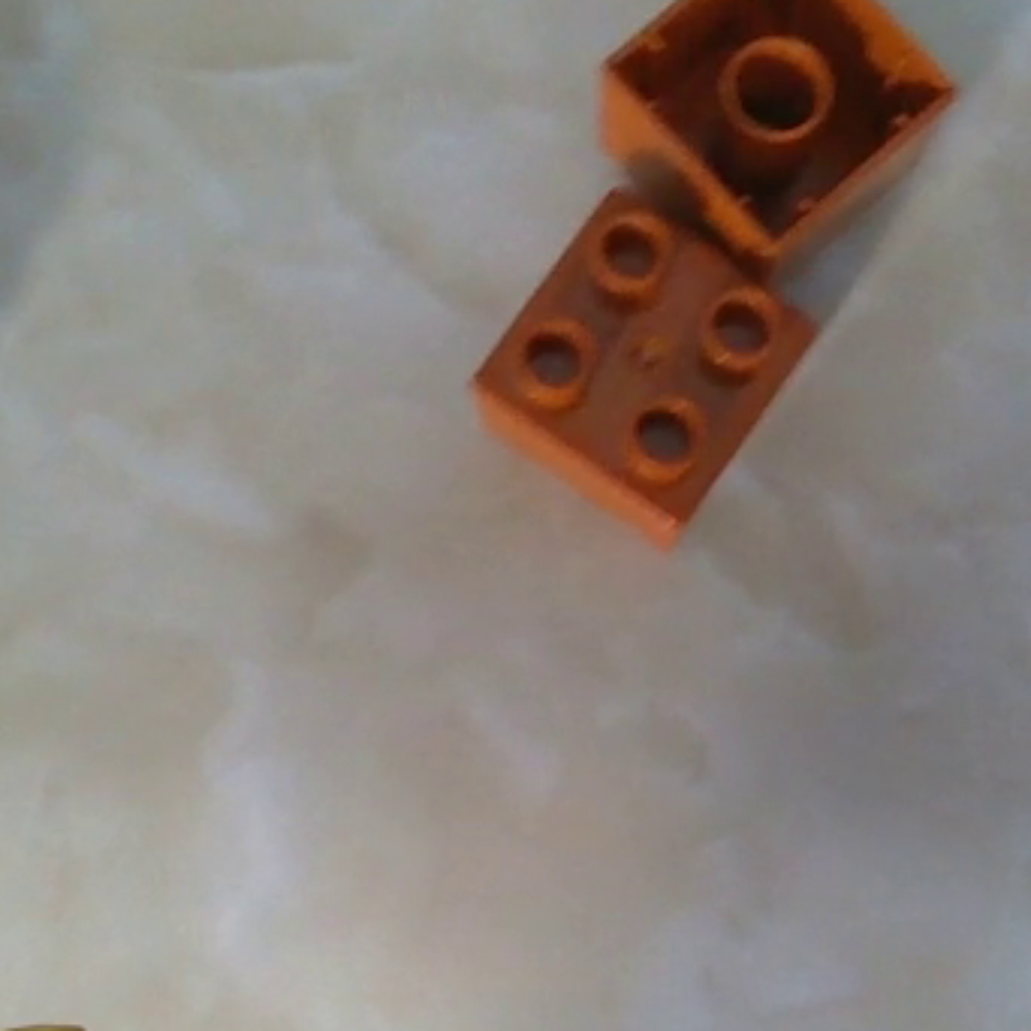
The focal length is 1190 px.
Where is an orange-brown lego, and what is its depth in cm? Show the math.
Position in the image: (640, 360)
Opposite edges: (539, 293), (744, 436)
Span in the image = sqrt((744 - 539)^2 + (436 - 293)^2) = 250 px
Real span: about 3.0 cm
Distance = focal length * real span / span in the image = 1190 * 3.0 / 250 = 14.3 cm
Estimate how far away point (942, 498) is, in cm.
16.5
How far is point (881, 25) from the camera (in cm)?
14.5
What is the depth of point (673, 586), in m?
0.163
